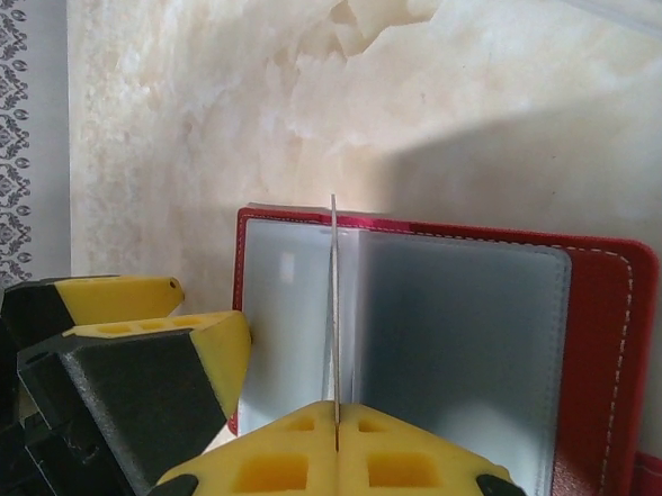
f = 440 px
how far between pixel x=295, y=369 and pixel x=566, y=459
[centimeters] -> 9.4 cm
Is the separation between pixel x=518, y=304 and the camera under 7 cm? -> no
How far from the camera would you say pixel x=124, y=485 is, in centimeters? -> 13.8 cm
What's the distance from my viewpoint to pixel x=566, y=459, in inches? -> 3.4 in
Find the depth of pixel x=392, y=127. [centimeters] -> 13.3 cm
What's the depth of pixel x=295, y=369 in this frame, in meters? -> 0.159 m
